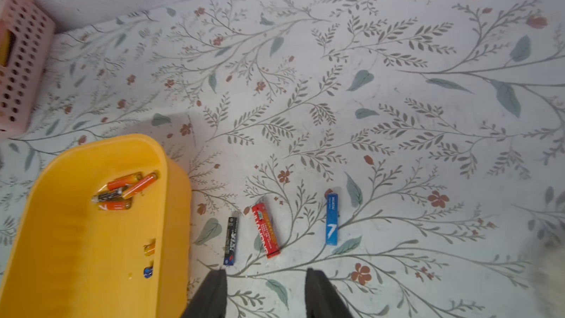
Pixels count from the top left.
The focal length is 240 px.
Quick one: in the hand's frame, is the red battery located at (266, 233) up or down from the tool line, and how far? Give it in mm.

76 millimetres down

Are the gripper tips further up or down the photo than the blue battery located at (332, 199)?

Down

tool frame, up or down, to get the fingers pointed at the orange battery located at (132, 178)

Down

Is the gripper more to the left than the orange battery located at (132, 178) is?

No

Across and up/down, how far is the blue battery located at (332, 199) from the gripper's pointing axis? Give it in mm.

62 millimetres to the right, 49 millimetres down

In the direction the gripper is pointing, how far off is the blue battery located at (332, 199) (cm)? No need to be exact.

12 centimetres

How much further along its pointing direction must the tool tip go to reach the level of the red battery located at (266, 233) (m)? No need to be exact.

0.10 metres

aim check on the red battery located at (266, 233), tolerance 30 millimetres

No

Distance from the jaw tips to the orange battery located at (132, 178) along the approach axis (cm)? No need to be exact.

18 centimetres

